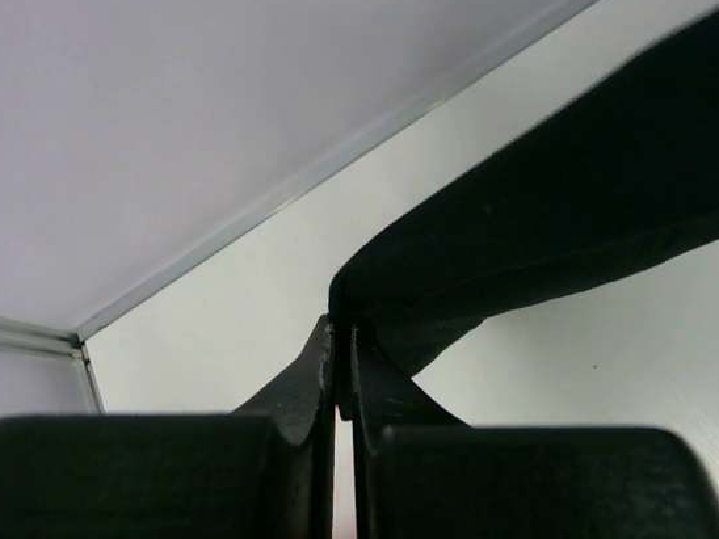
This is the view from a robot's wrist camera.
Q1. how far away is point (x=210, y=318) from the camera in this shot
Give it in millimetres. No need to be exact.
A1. 655 mm

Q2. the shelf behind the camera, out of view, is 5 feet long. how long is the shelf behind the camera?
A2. the shelf behind the camera is 5 feet long.

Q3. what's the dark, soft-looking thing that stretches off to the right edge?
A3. it's a piece of dark cloth, maybe a garment.

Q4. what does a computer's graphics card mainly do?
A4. it renders the images and video that show up on the screen.

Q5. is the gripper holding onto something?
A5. yes, it is

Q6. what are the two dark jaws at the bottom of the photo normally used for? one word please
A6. gripping

